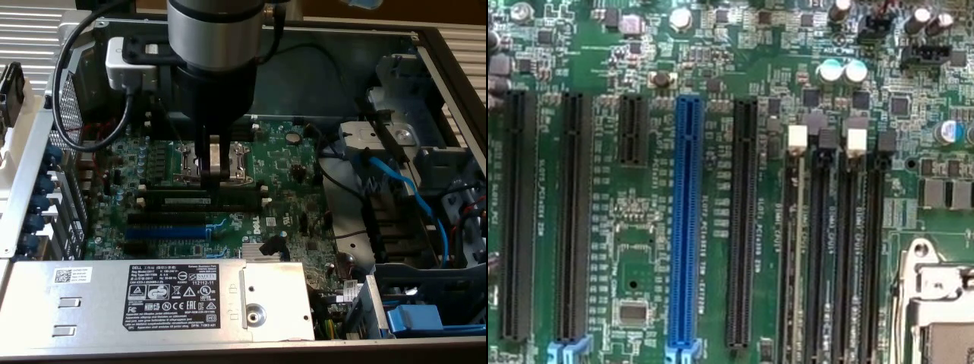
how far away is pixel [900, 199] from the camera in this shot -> 198 mm
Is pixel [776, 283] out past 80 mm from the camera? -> yes
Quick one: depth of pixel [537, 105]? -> 203 mm
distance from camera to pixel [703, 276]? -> 201 mm
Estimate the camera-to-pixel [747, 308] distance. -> 198 mm
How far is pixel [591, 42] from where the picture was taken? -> 202 mm
